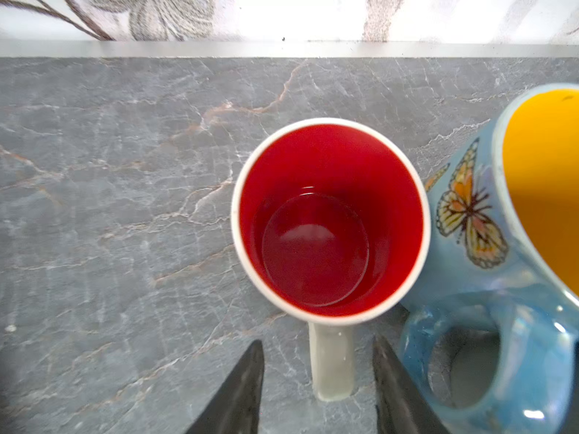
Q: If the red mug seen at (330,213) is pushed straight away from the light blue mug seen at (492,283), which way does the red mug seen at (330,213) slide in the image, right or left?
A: Left
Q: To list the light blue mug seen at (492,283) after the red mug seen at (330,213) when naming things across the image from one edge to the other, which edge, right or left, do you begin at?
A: Left
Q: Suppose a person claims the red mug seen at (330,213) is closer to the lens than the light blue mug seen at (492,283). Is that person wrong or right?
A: Wrong
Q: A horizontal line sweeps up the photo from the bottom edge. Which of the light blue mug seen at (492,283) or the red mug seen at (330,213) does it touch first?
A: The light blue mug
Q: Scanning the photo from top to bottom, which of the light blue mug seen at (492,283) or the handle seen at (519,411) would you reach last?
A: The handle
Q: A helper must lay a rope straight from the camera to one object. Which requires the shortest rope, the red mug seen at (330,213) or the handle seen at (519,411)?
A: The handle
